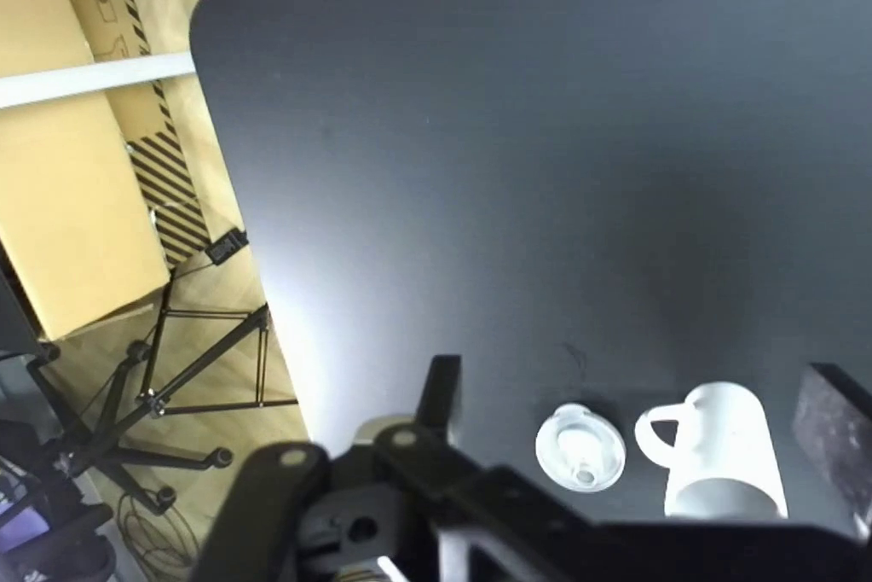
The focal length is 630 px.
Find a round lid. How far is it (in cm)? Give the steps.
Pixel: (578, 440)
Edge pixels: (541, 425), (619, 476)
Apparent size = √((619 - 541)² + (476 - 425)²) = 93 px
True size ≈ 9.1 cm
Distance = focal length · true size / apparent size = 630 · 9.1 / 93 = 61.6 cm
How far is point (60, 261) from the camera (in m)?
1.218
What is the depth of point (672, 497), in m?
0.464
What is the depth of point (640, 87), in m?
0.455
